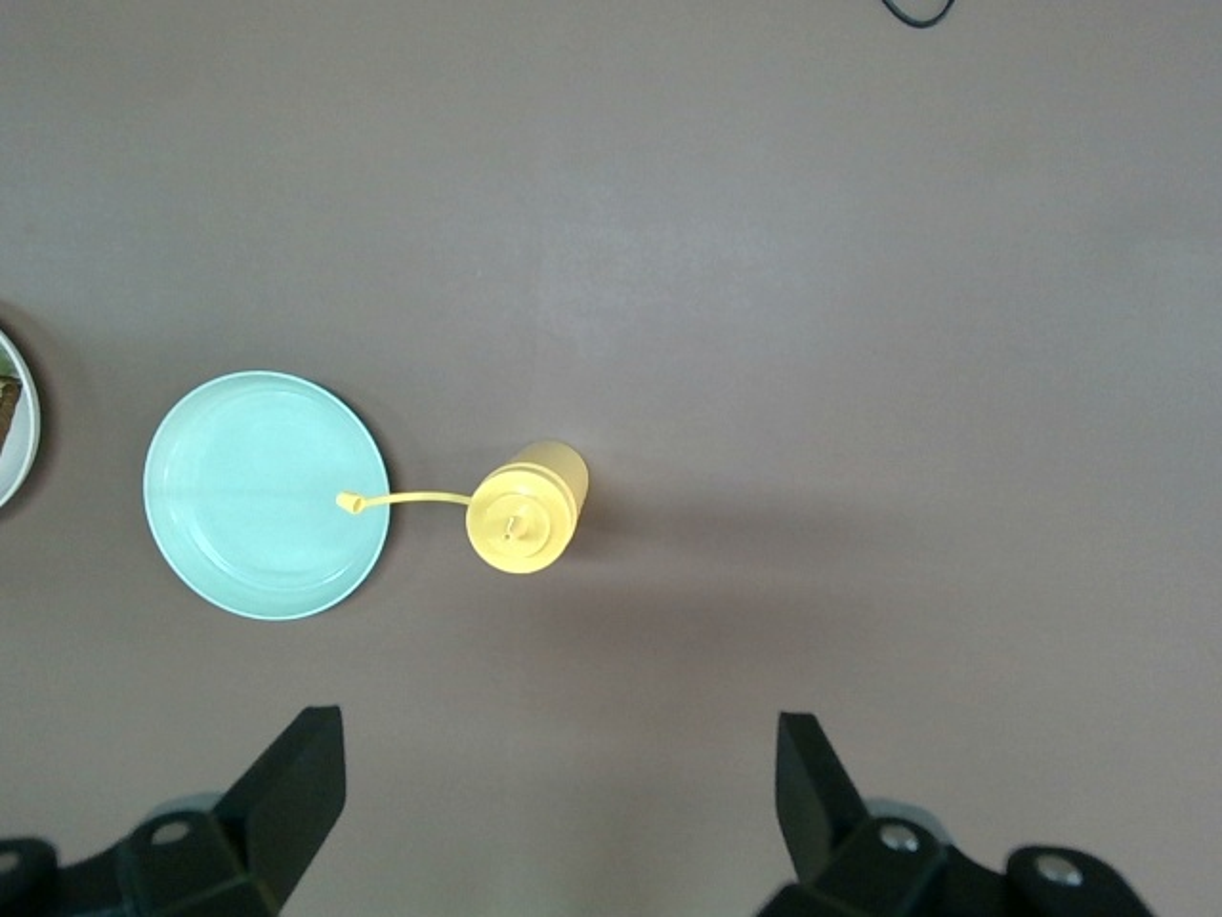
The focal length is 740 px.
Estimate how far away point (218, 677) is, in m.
0.625
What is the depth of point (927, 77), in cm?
53.9
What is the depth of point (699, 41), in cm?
54.3
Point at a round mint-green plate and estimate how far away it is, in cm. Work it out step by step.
Position in the image: (252, 457)
Endpoints: (266, 371), (266, 618)
Apparent span = 618 − 371 = 247 px
True span ≈ 19.8 cm
Distance from the camera = focal length × true span ÷ apparent span = 740 × 19.8 ÷ 247 = 59.3 cm
